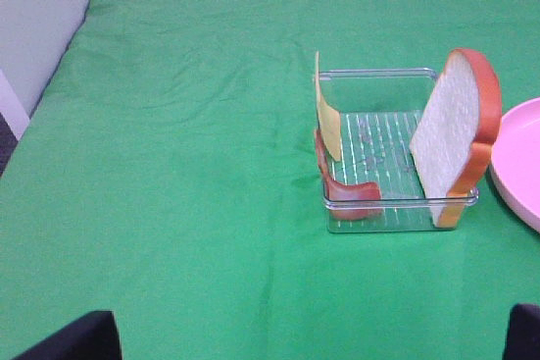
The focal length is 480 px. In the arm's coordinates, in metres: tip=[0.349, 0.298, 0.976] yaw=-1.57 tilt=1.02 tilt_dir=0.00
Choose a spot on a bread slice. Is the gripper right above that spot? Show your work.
Bread slice: pixel (454, 137)
Going straight down, the gripper lands: below the picture
Error right in the picture ~ 0.124 m
Error up in the picture ~ 0.252 m
Picture right, in the arm's axes = (cos(yaw), sin(yaw)) = (cos(-1.57), sin(-1.57)) = (0.001, -1.000)
Picture up, in the arm's axes = (-sin(yaw), cos(yaw)) = (1.000, 0.001)
Move = error right * picture right + error up * picture up = 0.124 * (0.001, -1.000) + 0.252 * (1.000, 0.001) = (0.252, -0.124) m
Goal = tip + move = (0.349, 0.298) + (0.252, -0.124) = (0.601, 0.174) m
Length of the move = sqrt(0.252**2 + (-0.124)**2) = 0.281 m
Lined up (within 0.02 m)? 0.281 >= 0.02, so no
